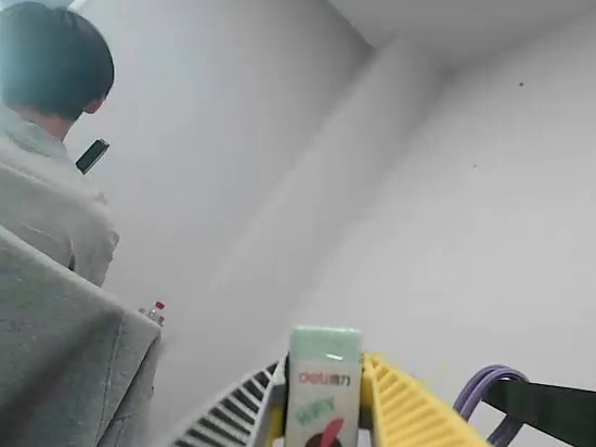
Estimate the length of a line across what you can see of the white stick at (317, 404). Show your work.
True size ≈ 2.0 cm
Edge pixels: (286, 403), (359, 407)
Size in pixels = √((359 − 286)² + (407 − 403)²) = 73 px
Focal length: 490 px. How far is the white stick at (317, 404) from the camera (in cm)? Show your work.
Distance = focal length × true size ÷ size in pixels = 490 × 2.0 ÷ 73 = 13.4 cm
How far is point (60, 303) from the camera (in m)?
0.597
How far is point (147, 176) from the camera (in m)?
1.858
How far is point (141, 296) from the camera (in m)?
1.783
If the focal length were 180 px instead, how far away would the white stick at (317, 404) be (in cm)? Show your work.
Distance = focal length × true size ÷ size in pixels = 180 × 2.0 ÷ 73 = 4.9 cm
